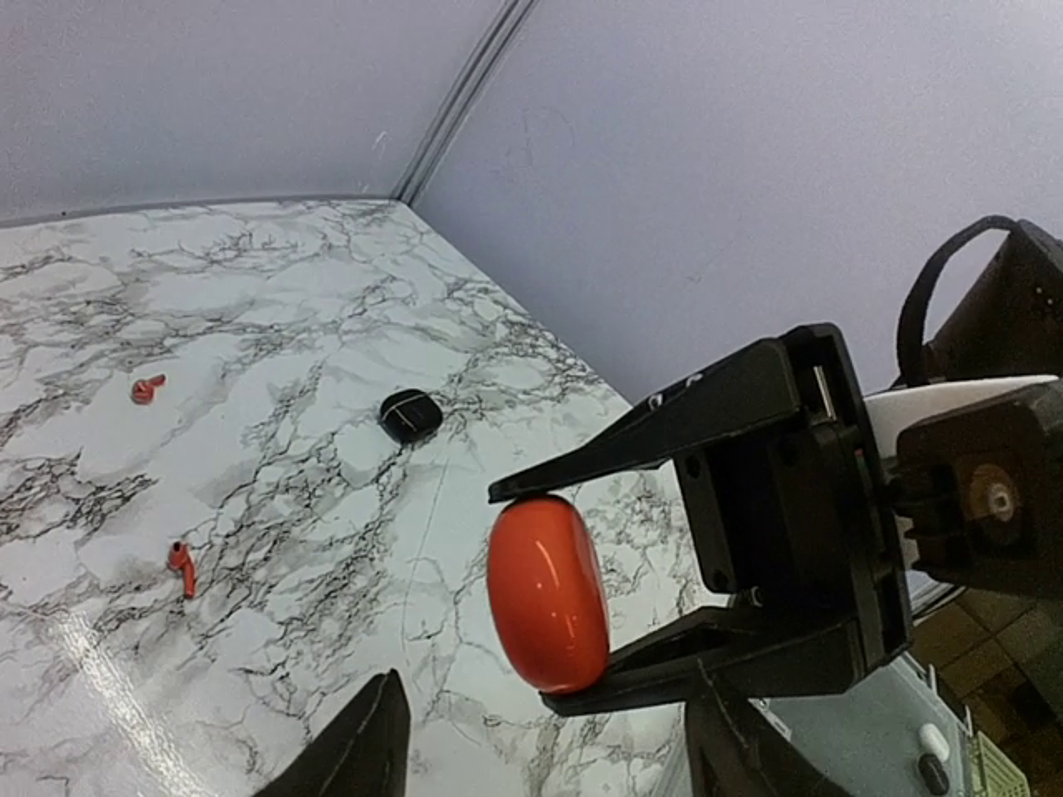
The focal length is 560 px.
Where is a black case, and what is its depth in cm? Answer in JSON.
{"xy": [407, 415], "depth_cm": 45.3}
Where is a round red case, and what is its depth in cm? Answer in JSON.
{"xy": [548, 593], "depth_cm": 11.2}
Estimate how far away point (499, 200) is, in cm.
80.3
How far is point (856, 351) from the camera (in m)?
0.644
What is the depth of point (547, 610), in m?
0.111
